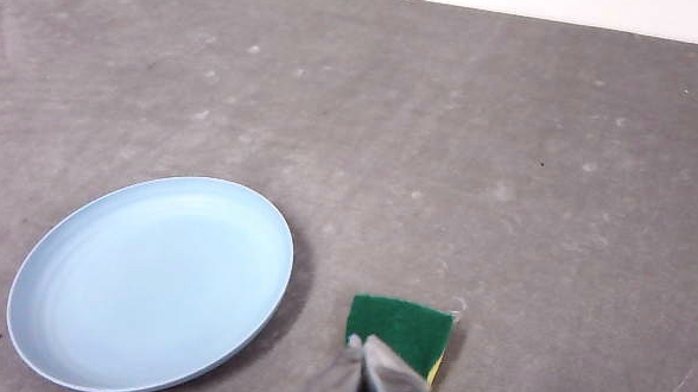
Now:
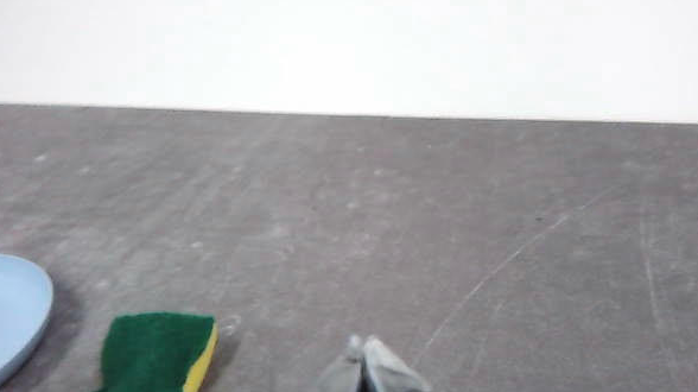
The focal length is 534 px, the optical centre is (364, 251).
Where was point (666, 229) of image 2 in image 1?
out of view
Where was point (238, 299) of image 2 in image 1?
[462, 278]
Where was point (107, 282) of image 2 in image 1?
[332, 226]
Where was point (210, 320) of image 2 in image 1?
[448, 319]
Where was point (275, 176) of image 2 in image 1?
[498, 110]
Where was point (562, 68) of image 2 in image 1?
out of view
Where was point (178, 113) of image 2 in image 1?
[388, 1]
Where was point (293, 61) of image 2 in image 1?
out of view
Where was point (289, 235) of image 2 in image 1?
[515, 200]
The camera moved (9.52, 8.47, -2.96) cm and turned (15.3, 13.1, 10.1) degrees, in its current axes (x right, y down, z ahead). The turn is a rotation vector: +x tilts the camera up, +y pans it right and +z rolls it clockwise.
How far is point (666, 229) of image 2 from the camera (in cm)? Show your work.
In image 1: out of view, so can't triangulate
Depth by eye ≈ 50.4 cm
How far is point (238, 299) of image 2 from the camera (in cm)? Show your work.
In image 1: (462, 278)
Lens distortion: small
Corrected for the turn = (462, 278) rotated by (-15.3, -13.1, -10.1) degrees = (357, 417)
Parallax in x = 357 - 238 = 119 px
Pixels from centre = 357 - 364 = -7 px
Depth = (focal length * move right - pixels from centre * move ahead) / parallax = (534 * 9.52 - (-7) * (-2.96)) / 119 = (5083.68 - 20.72) / 119 = 5062.96 / 119 = 42.5 cm
